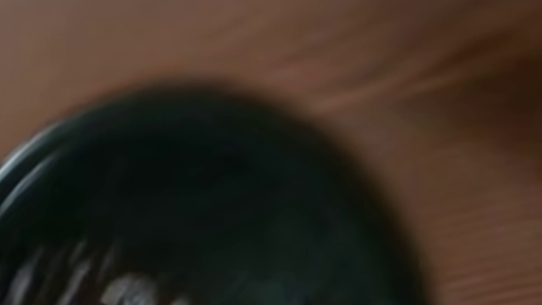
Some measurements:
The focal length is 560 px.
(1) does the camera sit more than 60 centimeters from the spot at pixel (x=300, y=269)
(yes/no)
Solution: no
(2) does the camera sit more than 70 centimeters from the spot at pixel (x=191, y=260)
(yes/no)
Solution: no
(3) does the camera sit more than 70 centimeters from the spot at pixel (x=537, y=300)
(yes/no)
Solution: no
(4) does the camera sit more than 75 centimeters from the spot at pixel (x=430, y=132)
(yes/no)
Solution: no
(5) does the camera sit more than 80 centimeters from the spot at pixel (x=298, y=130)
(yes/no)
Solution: no
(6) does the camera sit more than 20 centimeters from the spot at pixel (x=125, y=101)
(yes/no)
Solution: yes
